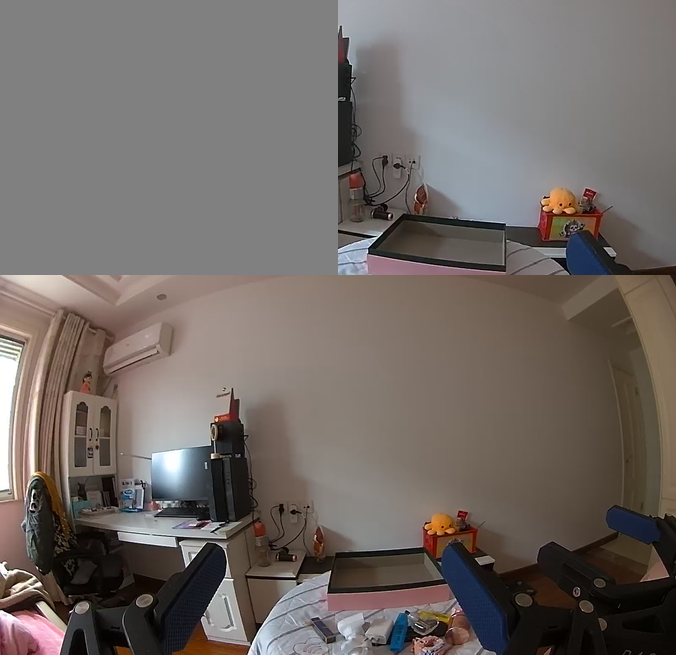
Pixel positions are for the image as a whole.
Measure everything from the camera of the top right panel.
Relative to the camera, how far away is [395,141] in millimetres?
1628

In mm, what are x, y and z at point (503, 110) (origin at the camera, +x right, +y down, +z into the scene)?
(-19, -149, 1658)

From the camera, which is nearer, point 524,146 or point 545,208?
point 545,208

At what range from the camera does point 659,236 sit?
1.761 metres

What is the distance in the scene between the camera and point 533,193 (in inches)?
66.56

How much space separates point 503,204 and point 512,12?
1125 millimetres

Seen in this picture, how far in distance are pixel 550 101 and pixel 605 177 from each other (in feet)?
1.857

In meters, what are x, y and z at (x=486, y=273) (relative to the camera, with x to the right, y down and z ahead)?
(-0.030, 0.253, 0.510)

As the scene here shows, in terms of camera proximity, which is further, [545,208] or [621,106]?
[621,106]

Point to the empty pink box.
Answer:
[438,252]

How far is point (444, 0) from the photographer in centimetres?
161.1

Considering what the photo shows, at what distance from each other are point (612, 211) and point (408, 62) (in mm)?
1529

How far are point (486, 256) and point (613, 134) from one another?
1295 mm

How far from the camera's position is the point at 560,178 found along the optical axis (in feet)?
5.570

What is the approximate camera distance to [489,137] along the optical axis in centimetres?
166.0

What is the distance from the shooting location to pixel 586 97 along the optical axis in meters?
1.686

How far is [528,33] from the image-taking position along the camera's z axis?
1.650 meters
